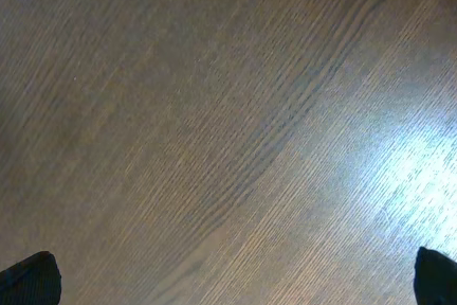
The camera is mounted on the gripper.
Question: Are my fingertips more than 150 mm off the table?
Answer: Yes.

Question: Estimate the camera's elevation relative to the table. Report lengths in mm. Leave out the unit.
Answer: 283

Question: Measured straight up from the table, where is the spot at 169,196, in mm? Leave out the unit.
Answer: 0

